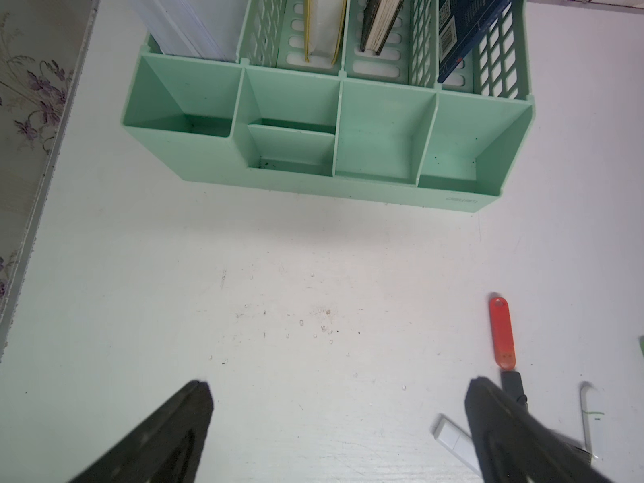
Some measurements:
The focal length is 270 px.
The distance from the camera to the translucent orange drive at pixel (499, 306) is 27 cm.
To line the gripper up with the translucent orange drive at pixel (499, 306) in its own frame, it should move 16 cm to the right and 9 cm down.
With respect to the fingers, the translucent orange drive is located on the right.
